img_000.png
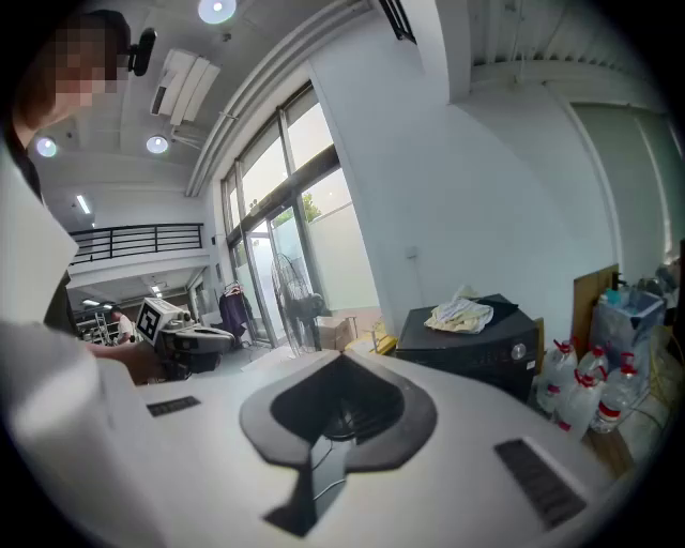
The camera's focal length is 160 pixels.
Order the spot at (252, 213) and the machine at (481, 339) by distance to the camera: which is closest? the machine at (481, 339)
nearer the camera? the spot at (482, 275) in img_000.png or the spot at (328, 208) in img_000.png the spot at (482, 275) in img_000.png
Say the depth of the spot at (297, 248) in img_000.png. about 2.4 m
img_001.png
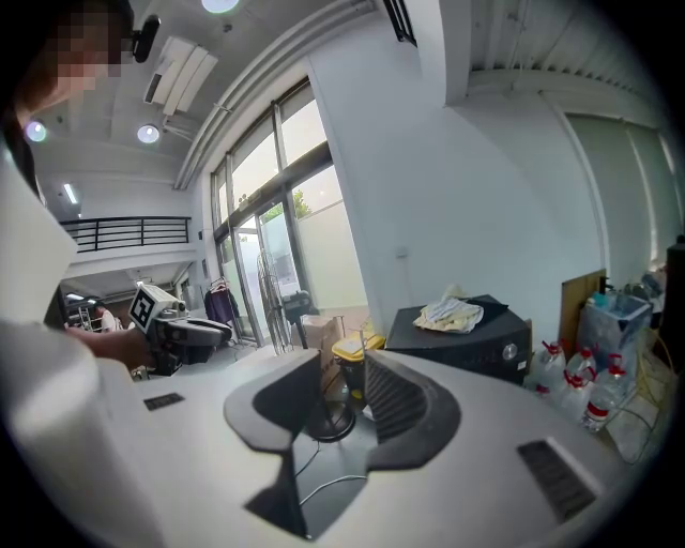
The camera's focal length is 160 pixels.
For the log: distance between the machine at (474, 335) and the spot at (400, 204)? about 1.1 m
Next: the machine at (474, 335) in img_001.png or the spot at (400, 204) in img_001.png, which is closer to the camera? the machine at (474, 335) in img_001.png
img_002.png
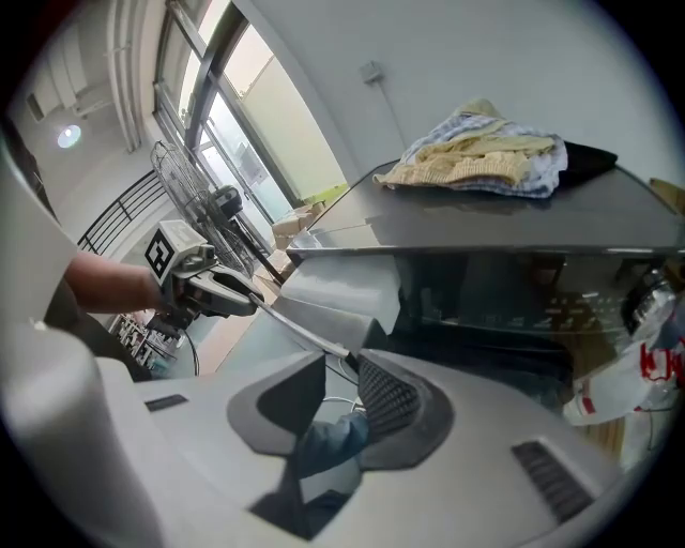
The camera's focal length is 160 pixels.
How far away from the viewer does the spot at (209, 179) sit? about 2.2 m
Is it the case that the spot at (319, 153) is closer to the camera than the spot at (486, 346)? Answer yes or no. no
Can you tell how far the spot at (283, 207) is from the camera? about 2.0 m
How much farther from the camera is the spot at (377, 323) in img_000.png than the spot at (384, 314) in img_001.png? 0.5 m
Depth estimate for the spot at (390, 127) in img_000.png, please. about 1.1 m
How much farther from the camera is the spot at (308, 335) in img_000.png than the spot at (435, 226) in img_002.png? 1.0 m
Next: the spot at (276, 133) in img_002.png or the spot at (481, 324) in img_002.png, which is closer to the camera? the spot at (481, 324) in img_002.png
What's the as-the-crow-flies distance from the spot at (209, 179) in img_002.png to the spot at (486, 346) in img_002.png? about 3.8 m
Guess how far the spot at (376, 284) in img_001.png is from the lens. about 1.4 m
